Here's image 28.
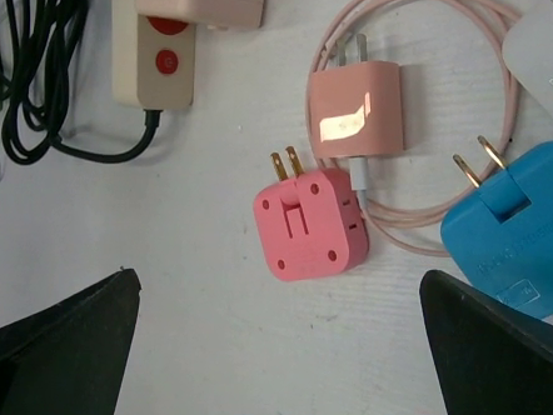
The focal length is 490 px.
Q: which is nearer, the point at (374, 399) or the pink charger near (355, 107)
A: pink charger near (355, 107)
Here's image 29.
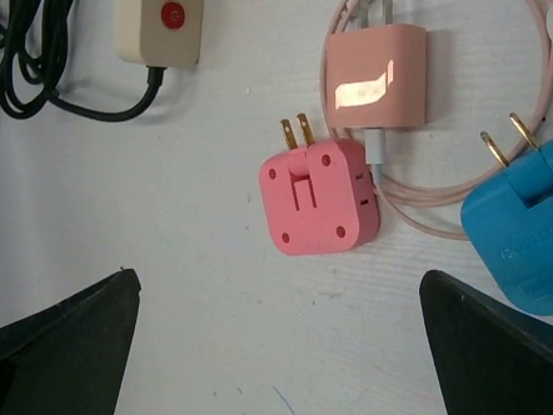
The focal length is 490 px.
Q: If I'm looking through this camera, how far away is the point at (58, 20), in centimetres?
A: 43.3
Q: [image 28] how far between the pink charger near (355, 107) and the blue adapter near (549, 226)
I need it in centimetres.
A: 9.5
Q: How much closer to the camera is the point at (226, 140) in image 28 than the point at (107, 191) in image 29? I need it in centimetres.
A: 10.8
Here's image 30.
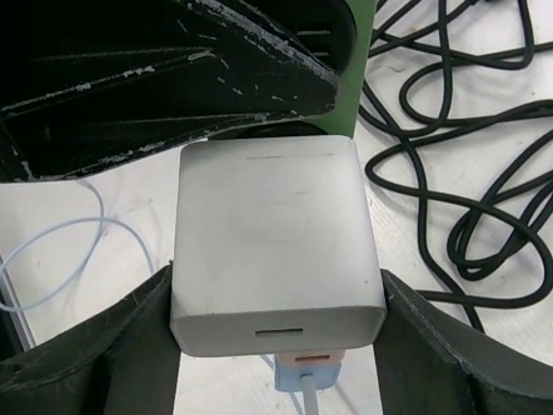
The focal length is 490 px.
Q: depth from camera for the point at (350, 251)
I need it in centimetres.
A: 12.5
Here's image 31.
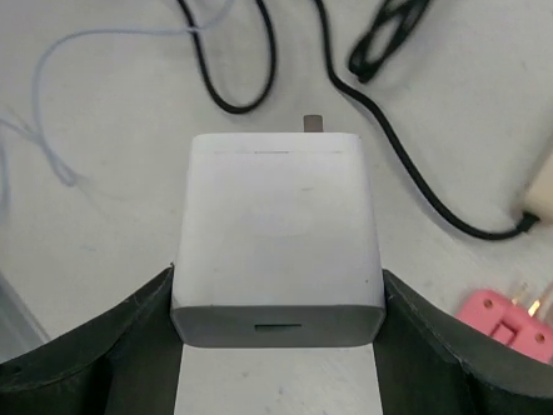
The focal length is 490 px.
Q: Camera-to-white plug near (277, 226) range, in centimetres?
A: 12.7
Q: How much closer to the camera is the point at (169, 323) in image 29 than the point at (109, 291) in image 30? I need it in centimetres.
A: 6.8
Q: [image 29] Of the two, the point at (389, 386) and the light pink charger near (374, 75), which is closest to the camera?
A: light pink charger near (374, 75)
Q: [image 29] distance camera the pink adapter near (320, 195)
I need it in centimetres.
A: 24.8
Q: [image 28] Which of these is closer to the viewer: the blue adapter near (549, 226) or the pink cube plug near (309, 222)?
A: blue adapter
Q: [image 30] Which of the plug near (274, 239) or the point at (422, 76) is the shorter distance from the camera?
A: plug near (274, 239)
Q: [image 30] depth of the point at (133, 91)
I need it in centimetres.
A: 11.3
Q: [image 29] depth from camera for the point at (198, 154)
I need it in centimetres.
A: 34.0
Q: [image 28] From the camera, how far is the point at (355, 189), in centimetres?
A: 24.3
